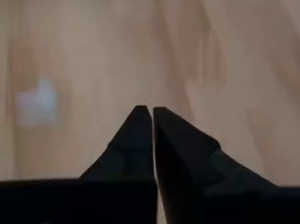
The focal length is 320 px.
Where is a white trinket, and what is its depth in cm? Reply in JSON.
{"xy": [37, 101], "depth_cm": 24.0}
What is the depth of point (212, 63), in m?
0.29
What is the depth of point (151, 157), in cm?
7.0
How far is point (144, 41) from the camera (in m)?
0.28
